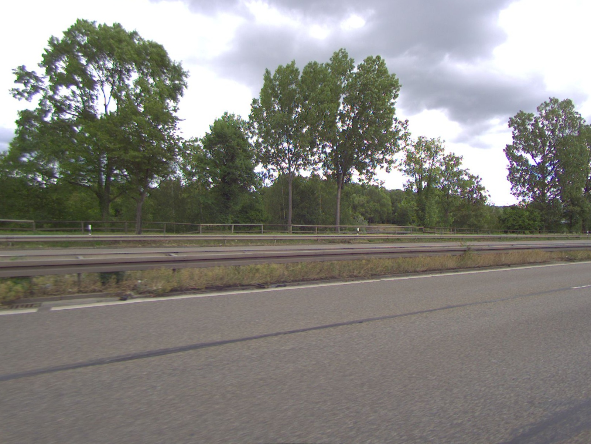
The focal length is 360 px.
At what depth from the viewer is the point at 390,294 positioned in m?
7.89

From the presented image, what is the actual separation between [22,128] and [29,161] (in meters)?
3.66

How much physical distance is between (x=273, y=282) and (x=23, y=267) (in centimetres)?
515

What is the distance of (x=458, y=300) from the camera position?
743cm

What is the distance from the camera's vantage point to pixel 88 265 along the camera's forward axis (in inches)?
300

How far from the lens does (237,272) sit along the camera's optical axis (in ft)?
28.9

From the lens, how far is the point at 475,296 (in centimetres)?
770

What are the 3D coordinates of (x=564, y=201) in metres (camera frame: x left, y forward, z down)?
(-55.76, 75.41, -4.00)

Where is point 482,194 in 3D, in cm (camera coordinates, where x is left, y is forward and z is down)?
(-2851, 5561, -400)

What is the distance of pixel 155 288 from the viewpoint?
25.0ft

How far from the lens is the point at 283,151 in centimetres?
3550

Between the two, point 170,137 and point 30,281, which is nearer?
point 30,281

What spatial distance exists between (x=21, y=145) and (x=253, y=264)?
82.8 feet

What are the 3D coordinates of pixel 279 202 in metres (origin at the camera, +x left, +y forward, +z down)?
(1.88, 42.20, -2.21)

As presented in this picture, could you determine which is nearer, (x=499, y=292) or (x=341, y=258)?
(x=499, y=292)

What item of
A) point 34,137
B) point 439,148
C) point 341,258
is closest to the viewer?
point 341,258

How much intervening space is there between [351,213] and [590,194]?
212ft

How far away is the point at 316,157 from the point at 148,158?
23092 millimetres

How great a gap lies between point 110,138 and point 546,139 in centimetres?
6899

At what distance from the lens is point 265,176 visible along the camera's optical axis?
36584mm

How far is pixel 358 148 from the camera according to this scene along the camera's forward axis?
1477 inches

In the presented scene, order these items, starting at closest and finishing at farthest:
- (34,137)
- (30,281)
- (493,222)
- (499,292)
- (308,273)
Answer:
(30,281) → (499,292) → (308,273) → (34,137) → (493,222)

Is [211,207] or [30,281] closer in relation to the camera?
[30,281]
